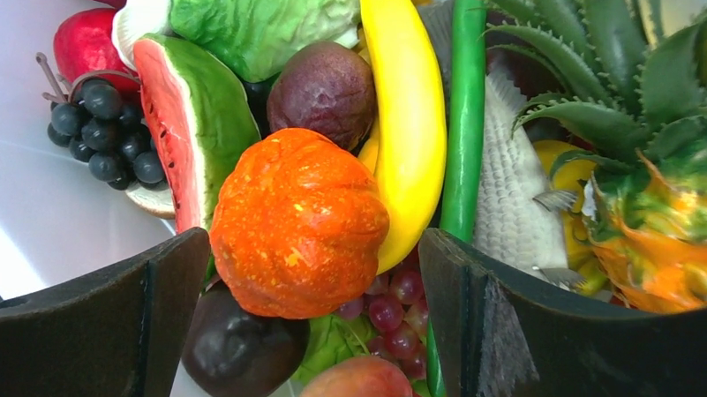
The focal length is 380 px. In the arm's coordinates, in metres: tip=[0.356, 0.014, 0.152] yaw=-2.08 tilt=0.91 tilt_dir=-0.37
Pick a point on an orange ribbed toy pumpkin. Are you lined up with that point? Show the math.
Orange ribbed toy pumpkin: at (298, 231)
Spot straight below the gripper: (312, 235)
Offset right in the picture ≈ -0.002 m
Offset up in the picture ≈ 0.003 m
Picture right, in the arm's axes = (cos(yaw), sin(yaw)) = (cos(-2.08), sin(-2.08)) = (-0.487, -0.873)
Picture up, in the arm's axes = (-sin(yaw), cos(yaw)) = (0.873, -0.487)
Move = offset right × picture right + offset up × picture up = -0.002 × (-0.487, -0.873) + 0.003 × (0.873, -0.487) = (0.004, 0.000) m
Target = tip + move = (0.356, 0.014) + (0.004, 0.000) = (0.360, 0.014) m
Distance to move = √(0.004² + 0.000²) = 0.004 m
Lined up (within 0.02 m)? 0.004 < 0.02, so yes
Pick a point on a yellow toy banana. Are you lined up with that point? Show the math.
Yellow toy banana: at (409, 163)
Spot straight below the gripper: (312, 235)
Offset right in the picture ≈ 0.038 m
Offset up in the picture ≈ 0.030 m
Picture right, in the arm's axes = (cos(yaw), sin(yaw)) = (cos(-2.08), sin(-2.08)) = (-0.487, -0.873)
Picture up, in the arm's axes = (-sin(yaw), cos(yaw)) = (0.873, -0.487)
Move = offset right × picture right + offset up × picture up = 0.038 × (-0.487, -0.873) + 0.030 × (0.873, -0.487) = (0.008, -0.048) m
Target = tip + move = (0.356, 0.014) + (0.008, -0.048) = (0.364, -0.034) m
Distance to move = √(0.008² + (-0.048)²) = 0.049 m
Lined up (within 0.02 m)? 0.049 ≥ 0.02, so no
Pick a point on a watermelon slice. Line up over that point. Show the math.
Watermelon slice: at (199, 119)
Spot straight below the gripper: (312, 235)
Offset right in the picture ≈ -0.058 m
Offset up in the picture ≈ 0.052 m
Picture right, in the arm's axes = (cos(yaw), sin(yaw)) = (cos(-2.08), sin(-2.08)) = (-0.487, -0.873)
Picture up, in the arm's axes = (-sin(yaw), cos(yaw)) = (0.873, -0.487)
Move = offset right × picture right + offset up × picture up = -0.058 × (-0.487, -0.873) + 0.052 × (0.873, -0.487) = (0.074, 0.025) m
Target = tip + move = (0.356, 0.014) + (0.074, 0.025) = (0.430, 0.039) m
Distance to move = √(0.074² + 0.025²) = 0.078 m
Lined up already (within 0.02 m)? 0.078 ≥ 0.02, so no
